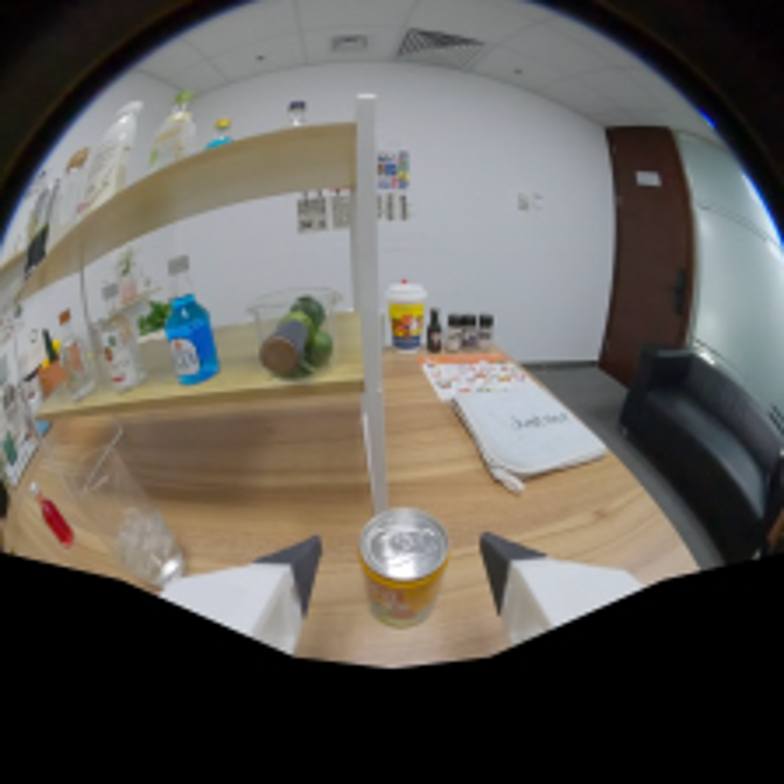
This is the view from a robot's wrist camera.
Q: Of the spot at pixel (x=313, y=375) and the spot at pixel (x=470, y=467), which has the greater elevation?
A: The spot at pixel (x=313, y=375).
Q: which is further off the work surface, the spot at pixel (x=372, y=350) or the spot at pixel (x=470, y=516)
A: The spot at pixel (x=372, y=350).
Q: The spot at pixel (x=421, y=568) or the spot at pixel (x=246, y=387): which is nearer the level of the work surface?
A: The spot at pixel (x=421, y=568).
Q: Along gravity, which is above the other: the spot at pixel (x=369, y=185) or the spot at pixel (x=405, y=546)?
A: The spot at pixel (x=369, y=185).
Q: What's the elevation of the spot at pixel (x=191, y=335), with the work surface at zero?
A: About 19.8 cm.
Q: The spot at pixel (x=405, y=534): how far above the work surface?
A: About 9.5 cm.
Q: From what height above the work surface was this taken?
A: About 24.9 cm.
